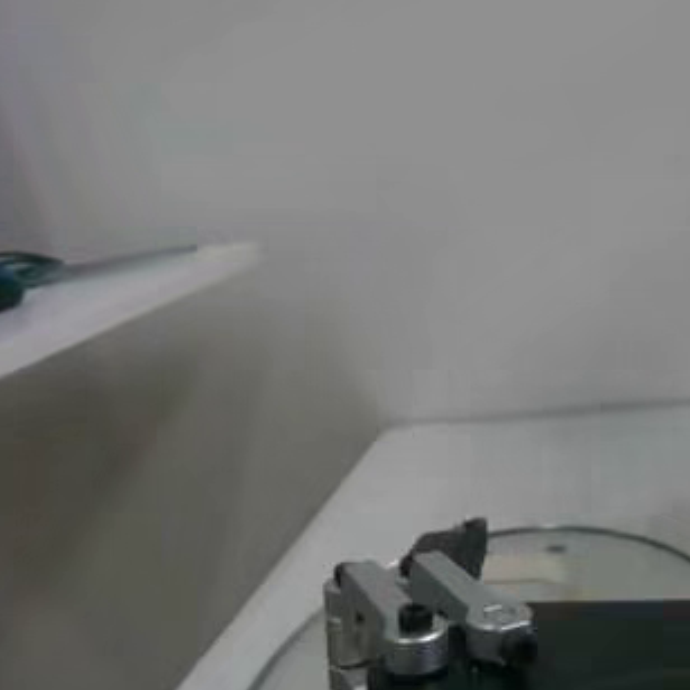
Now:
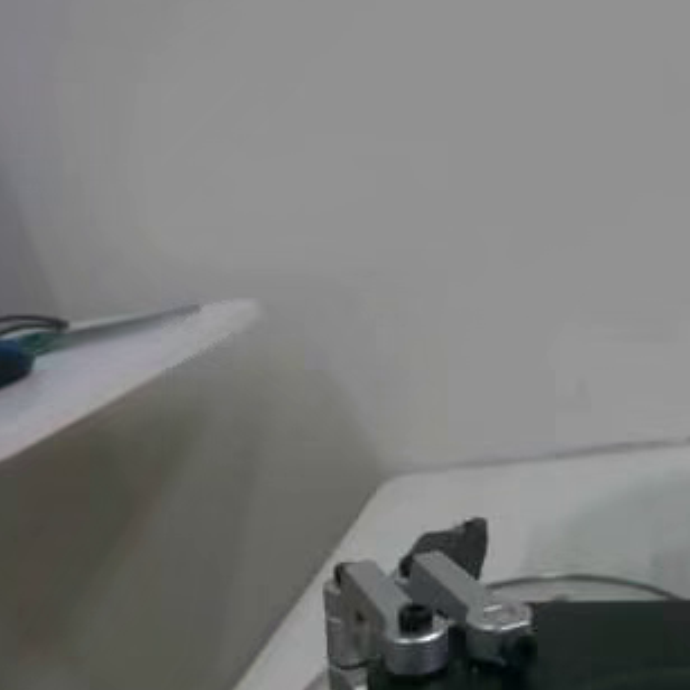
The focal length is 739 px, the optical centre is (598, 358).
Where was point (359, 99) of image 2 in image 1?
[363, 40]
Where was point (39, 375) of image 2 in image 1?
[29, 305]
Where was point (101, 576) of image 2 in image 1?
[97, 521]
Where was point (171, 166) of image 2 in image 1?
[170, 105]
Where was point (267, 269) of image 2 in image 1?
[267, 214]
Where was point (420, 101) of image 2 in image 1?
[425, 44]
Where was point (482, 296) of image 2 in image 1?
[485, 247]
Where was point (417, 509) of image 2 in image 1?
[416, 465]
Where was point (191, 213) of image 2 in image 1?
[190, 154]
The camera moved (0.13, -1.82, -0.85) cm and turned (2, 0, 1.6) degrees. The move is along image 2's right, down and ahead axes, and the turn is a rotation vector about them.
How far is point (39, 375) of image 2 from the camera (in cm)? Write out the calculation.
In image 1: (29, 305)
Lens distortion: too large to triangulate
Depth by eye ≈ 46.3 cm
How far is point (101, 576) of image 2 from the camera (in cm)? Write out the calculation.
In image 1: (97, 521)
Lens distortion: too large to triangulate
Depth by eye ≈ 83.5 cm
